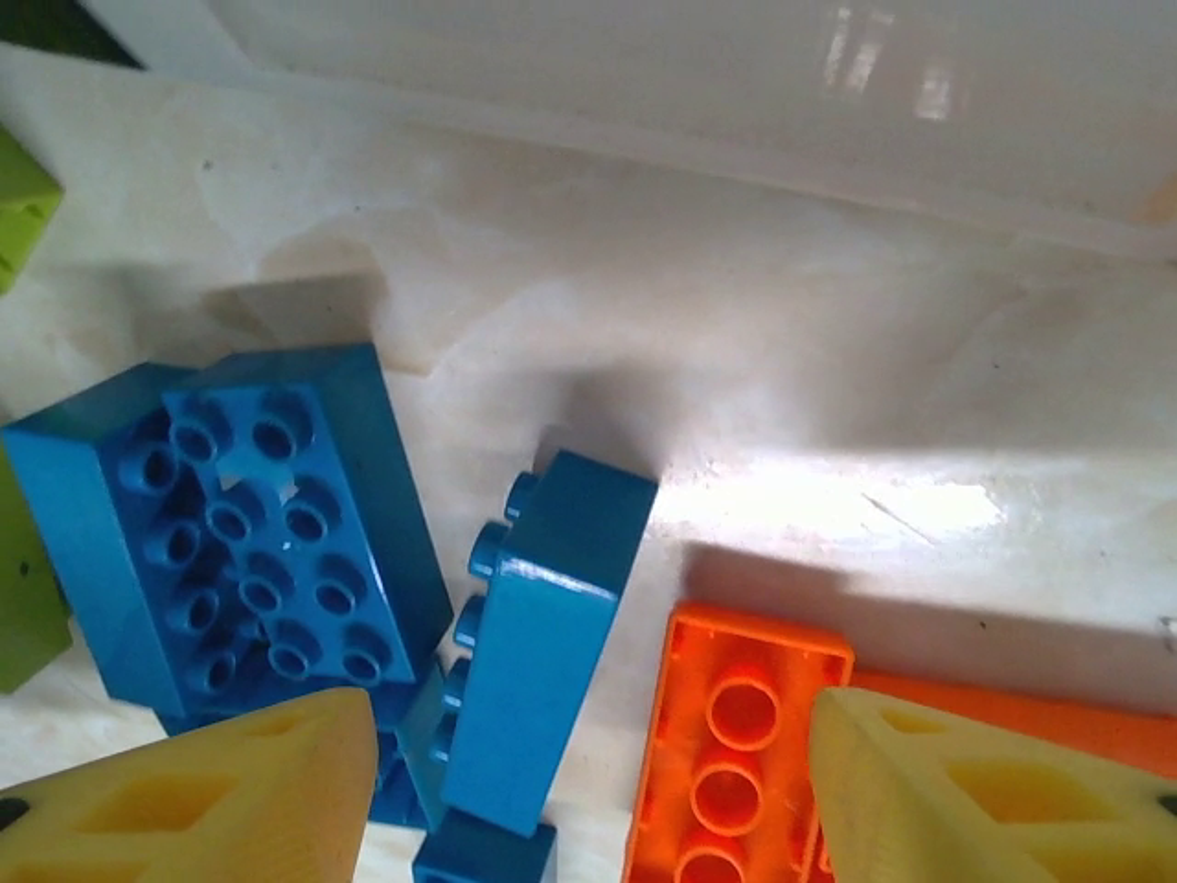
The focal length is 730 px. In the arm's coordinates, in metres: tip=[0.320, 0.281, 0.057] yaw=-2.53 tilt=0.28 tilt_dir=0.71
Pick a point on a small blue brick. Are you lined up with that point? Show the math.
Small blue brick: at (558, 565)
Where the gripper would land: (621, 643)
Error right in the image ≈ -0.010 m
Error up in the image ≈ 0.012 m
Image right, in the arm's axes = (cos(yaw), sin(yaw)) = (cos(-2.53), sin(-2.53)) = (-0.819, -0.574)
Image up, in the arm's axes = (-sin(yaw), cos(yaw)) = (0.574, -0.819)
Move = error right × image right + error up × image up = -0.010 × (-0.819, -0.574) + 0.012 × (0.574, -0.819) = (0.015, -0.004) m
Goal = tip + move = (0.320, 0.281) + (0.015, -0.004) = (0.335, 0.277) m
Distance to move = √(0.015² + (-0.004)²) = 0.016 m
Lined up (within 0.02 m)? 0.016 < 0.02, so yes
